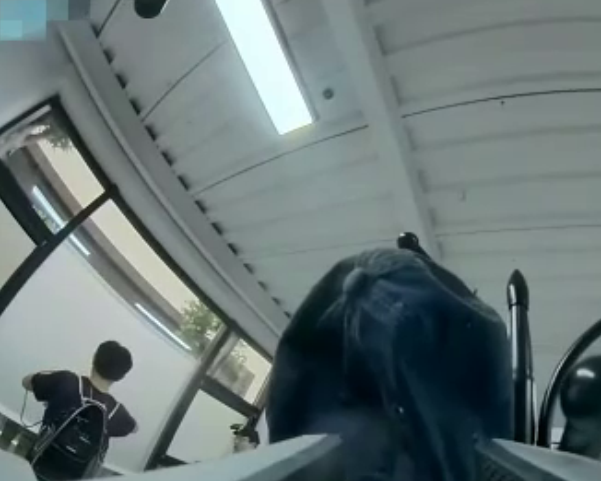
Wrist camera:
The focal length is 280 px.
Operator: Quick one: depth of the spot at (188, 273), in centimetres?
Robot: 283.5 centimetres or so.
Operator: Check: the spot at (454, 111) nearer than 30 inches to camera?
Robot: No.
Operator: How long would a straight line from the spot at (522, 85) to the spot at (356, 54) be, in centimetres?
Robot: 69.6 centimetres or so.
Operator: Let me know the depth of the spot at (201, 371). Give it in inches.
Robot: It's 106.7 inches away.
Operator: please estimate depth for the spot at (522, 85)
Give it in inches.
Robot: Looks like 35.0 inches.
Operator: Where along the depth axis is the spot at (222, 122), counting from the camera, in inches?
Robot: I'd estimate 74.1 inches.
